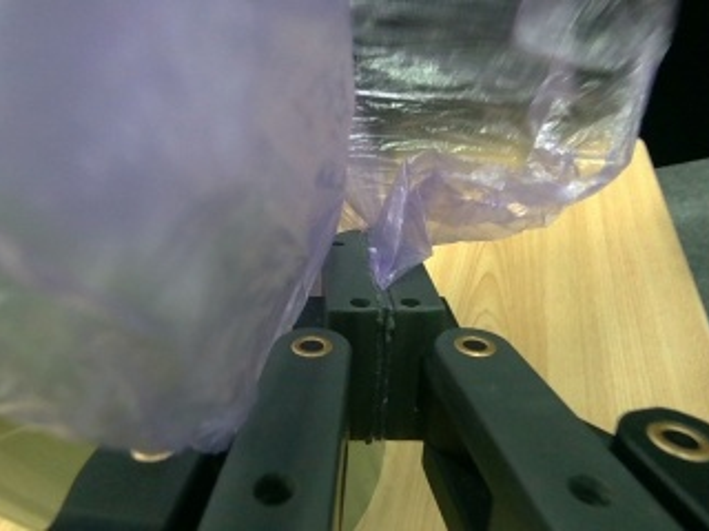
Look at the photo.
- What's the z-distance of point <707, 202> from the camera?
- ~1.297 meters
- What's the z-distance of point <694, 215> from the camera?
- ~1.275 meters
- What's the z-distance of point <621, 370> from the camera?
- ~0.265 meters
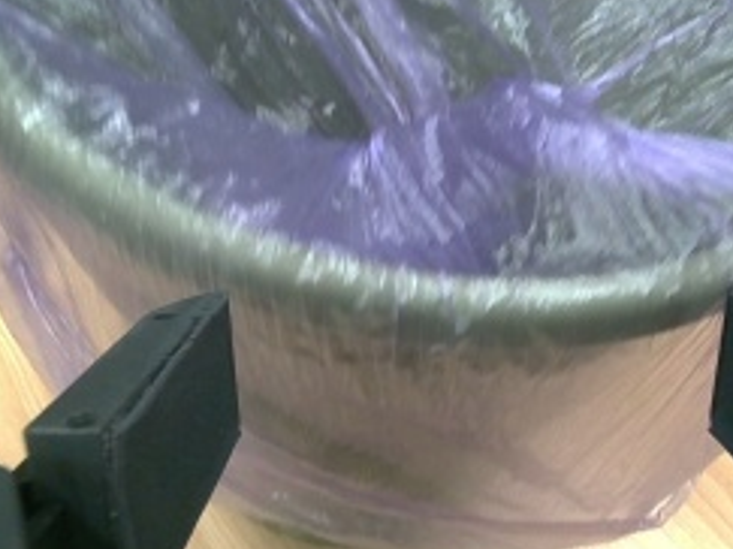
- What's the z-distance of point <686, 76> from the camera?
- ~0.188 meters
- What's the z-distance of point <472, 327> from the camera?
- ~0.110 meters
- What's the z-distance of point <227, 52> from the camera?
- ~0.208 meters
